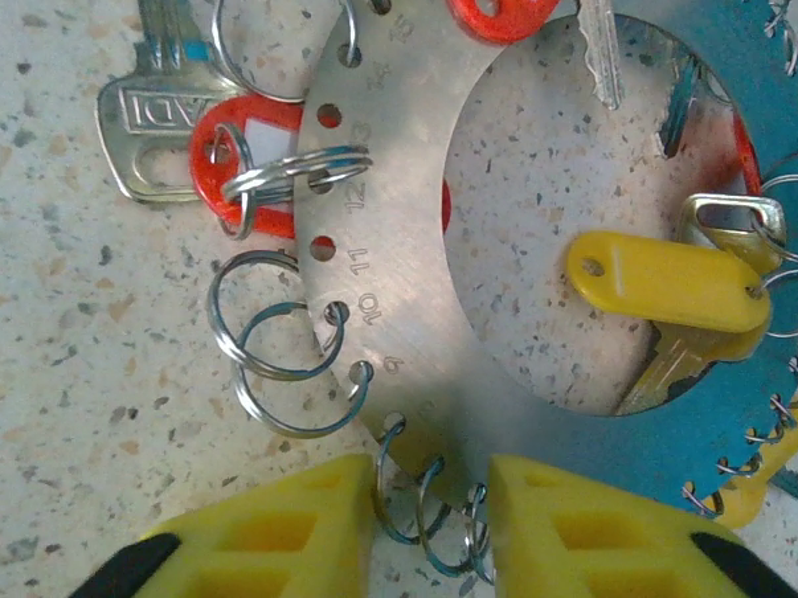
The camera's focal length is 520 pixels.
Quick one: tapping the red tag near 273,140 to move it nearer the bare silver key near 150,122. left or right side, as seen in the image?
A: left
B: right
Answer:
B
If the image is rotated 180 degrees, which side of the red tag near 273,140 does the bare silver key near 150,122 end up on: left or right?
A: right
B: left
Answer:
A
